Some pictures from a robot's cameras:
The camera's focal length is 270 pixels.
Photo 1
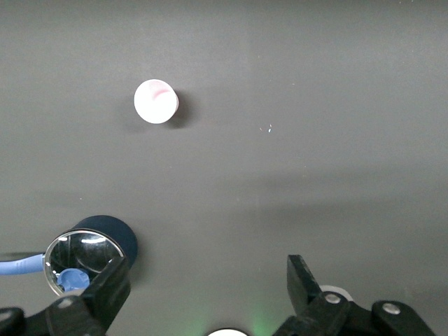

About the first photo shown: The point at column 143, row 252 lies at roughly 0.645 metres from the camera.
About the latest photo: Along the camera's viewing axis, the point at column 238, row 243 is 0.636 metres out.
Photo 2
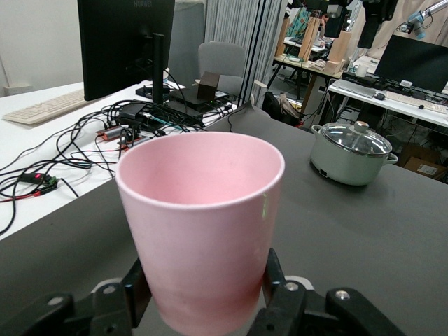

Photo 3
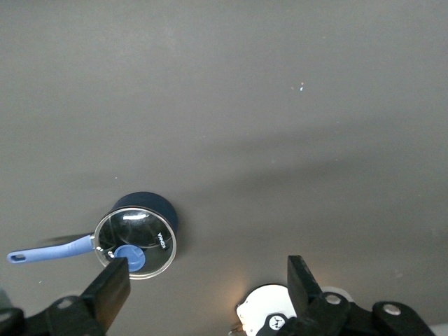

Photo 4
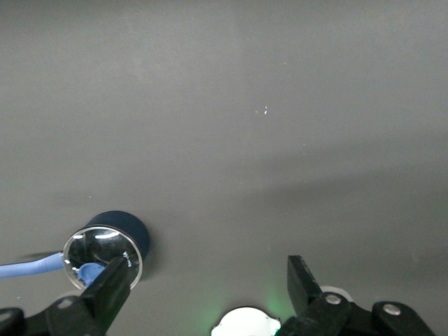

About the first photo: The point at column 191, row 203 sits 0.614 metres from the camera.
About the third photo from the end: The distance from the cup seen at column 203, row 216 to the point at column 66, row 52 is 2.669 metres.
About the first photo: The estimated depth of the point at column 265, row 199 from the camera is 0.610 metres.
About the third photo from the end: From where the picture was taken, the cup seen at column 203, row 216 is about 0.085 metres away.
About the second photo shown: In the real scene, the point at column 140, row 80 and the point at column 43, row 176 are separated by 0.497 metres, point to point.
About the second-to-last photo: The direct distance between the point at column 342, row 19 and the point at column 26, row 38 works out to 0.603 metres.
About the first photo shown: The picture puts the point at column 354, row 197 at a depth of 0.608 metres.
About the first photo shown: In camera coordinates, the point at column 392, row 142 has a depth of 0.576 metres.
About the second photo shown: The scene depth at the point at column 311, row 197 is 0.846 metres.
